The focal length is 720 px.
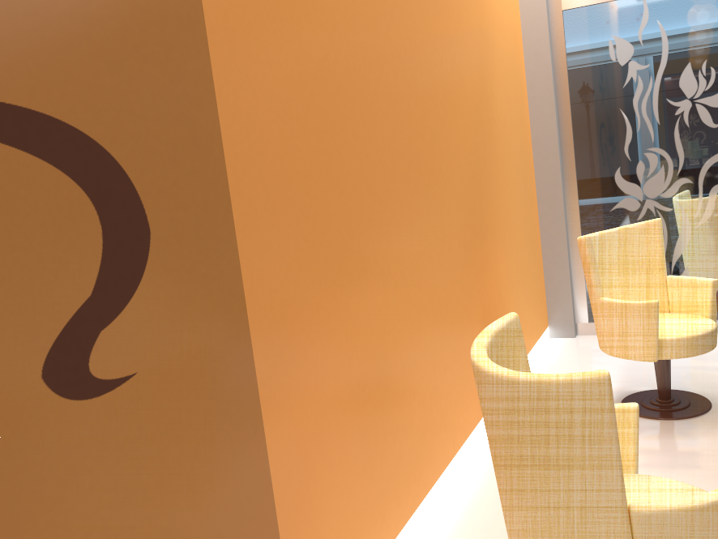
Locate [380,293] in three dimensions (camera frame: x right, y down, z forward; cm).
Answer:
(8, 9, 278)

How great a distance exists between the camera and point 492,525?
299 cm

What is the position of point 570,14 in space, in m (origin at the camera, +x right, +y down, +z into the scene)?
(1.58, -1.90, 5.28)

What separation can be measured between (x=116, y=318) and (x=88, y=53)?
1.82ft

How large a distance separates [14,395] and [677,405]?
11.8 feet

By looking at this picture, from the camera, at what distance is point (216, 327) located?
6.06 feet

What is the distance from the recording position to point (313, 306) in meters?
2.30

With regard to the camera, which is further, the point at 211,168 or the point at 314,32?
the point at 314,32

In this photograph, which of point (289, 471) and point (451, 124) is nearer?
point (289, 471)

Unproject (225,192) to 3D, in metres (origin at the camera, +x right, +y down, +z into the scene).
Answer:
(-0.35, -0.20, 1.91)

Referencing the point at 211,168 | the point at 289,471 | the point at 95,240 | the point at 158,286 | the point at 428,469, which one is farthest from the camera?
the point at 428,469

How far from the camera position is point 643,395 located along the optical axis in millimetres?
4194

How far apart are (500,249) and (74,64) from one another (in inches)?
132

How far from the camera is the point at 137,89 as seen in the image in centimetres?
163

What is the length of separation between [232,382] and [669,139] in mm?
4342

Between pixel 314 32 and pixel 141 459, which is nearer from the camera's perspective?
pixel 141 459

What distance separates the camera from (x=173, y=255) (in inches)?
67.3

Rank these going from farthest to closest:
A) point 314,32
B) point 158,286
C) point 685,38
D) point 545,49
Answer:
1. point 545,49
2. point 685,38
3. point 314,32
4. point 158,286

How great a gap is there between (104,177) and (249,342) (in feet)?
2.11

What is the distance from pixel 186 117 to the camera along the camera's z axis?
5.83 feet

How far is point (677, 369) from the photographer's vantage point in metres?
4.60

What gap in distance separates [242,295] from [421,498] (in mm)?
1537

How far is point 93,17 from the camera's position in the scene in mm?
1518
